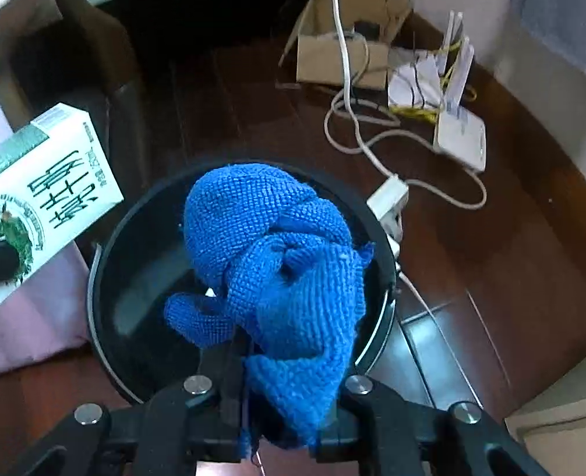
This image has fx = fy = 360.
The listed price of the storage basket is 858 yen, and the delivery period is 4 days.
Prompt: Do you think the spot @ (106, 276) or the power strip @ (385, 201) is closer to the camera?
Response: The spot @ (106, 276).

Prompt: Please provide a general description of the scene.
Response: A black gripper at the bottom of the view is positioned at a bunched, textured fabric above a round, dark container on a dark, shiny floor. Packaging with printed lettering appears to one side, while white cables and electronic devices lie near the wall in the background.

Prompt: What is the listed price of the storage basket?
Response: The listed price of the storage basket is 858 yen.

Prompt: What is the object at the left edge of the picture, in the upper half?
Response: A white and green carton

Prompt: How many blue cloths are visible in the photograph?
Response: One blue cloth

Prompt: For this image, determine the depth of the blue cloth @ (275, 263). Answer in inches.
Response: 4.0 in.

